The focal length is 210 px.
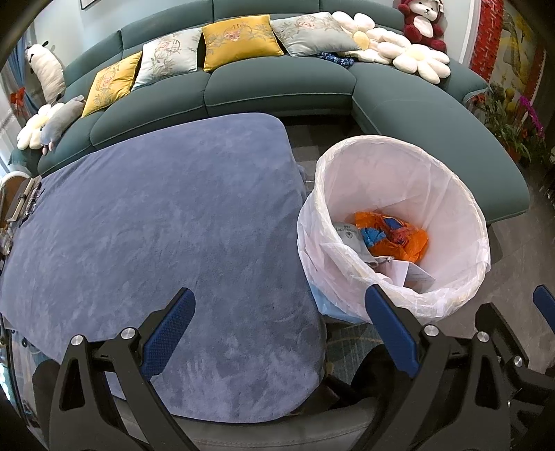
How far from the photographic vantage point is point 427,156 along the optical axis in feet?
0.826

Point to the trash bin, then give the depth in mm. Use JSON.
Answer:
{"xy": [399, 173], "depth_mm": 297}

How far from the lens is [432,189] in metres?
0.271

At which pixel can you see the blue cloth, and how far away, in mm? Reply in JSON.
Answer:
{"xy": [166, 222], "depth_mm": 307}

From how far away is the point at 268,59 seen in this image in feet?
2.733

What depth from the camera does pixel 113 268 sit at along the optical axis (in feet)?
0.863

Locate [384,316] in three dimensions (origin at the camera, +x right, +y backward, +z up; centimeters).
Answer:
(4.7, -8.0, -4.1)

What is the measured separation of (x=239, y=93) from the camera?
78.1cm

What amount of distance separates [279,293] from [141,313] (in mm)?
192

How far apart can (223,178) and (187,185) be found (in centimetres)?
6.8

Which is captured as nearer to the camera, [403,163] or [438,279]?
[438,279]

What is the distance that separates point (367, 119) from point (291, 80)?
36.5 centimetres

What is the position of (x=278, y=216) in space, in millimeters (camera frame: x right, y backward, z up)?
(0, -305, 12)

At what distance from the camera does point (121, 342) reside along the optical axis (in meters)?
0.053

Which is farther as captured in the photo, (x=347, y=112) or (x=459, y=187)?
(x=347, y=112)

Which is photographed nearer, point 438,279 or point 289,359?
point 289,359

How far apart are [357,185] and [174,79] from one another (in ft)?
3.553

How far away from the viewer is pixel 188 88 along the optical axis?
2.545 feet

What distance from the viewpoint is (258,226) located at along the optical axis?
0.974 feet
